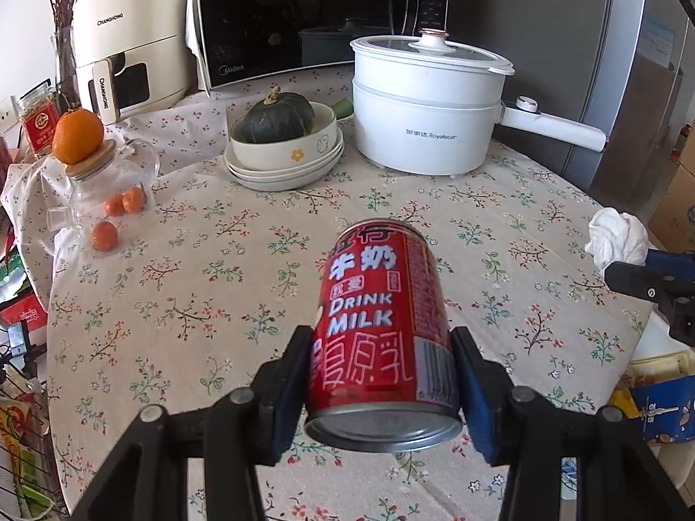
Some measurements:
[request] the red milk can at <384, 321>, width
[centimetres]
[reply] It measures about 4.4cm.
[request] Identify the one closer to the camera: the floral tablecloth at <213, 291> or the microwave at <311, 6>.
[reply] the floral tablecloth
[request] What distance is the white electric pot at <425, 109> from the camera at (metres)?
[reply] Roughly 0.363m.
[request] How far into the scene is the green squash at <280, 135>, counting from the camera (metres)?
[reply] Maybe 0.369m.
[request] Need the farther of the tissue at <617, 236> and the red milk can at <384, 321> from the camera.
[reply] The tissue is the farther one.
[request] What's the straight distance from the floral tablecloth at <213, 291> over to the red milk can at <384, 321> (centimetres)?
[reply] It's about 26.2cm.
